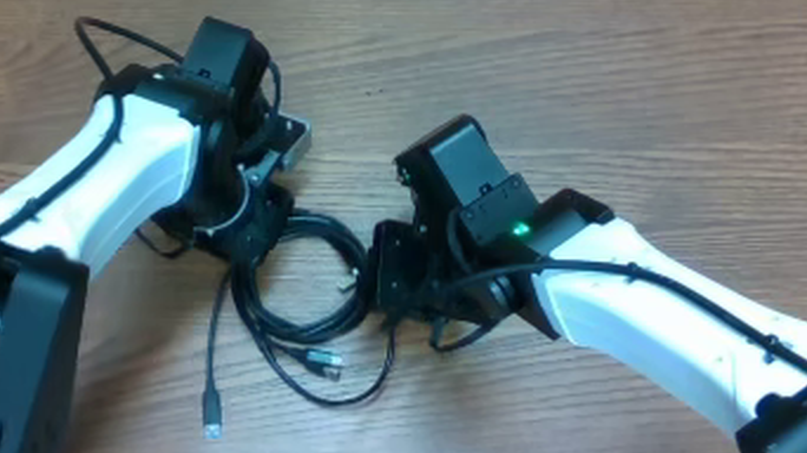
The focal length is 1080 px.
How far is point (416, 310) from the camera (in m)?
0.79
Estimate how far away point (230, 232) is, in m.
0.81
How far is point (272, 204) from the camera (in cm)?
82.1
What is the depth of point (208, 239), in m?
0.82
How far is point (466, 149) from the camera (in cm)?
69.0
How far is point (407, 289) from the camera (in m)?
0.79
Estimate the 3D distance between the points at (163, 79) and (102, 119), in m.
0.07
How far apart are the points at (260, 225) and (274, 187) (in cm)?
3.2
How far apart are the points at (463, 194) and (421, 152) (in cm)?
4.2
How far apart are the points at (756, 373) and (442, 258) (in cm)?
29.5
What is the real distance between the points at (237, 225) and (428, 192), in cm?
16.4
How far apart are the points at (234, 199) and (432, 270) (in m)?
0.15
